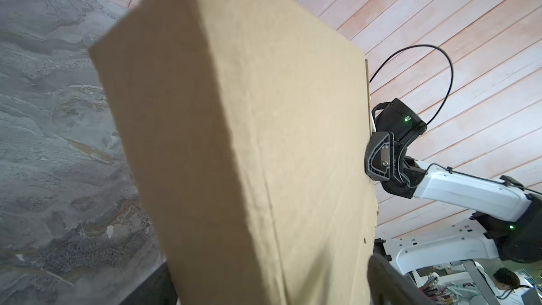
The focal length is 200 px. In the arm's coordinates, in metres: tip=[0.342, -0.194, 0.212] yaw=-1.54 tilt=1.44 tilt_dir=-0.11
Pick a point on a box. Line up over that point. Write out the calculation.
Box: at (240, 136)
Spot straight below the gripper: below the picture
Gap right in the picture: about -0.056 m
Gap up in the picture: about -0.005 m (measured parallel to the ground, though from here the point appears above the landing spot)
Picture right, in the arm's axes = (cos(yaw), sin(yaw)) = (cos(-1.54), sin(-1.54)) = (0.031, -1.000)
Picture up, in the arm's axes = (-sin(yaw), cos(yaw)) = (1.000, 0.031)
Move = gap right * picture right + gap up * picture up = -0.056 * (0.031, -1.000) + (-0.005) * (1.000, 0.031) = (-0.007, 0.056) m
Target = tip + move = (0.342, -0.194) + (-0.007, 0.056) = (0.335, -0.138) m
Distance to move = sqrt((-0.007)^2 + 0.056^2) = 0.056 m
Lined up before moving (within 0.02 m)? 0.056 >= 0.02, so no
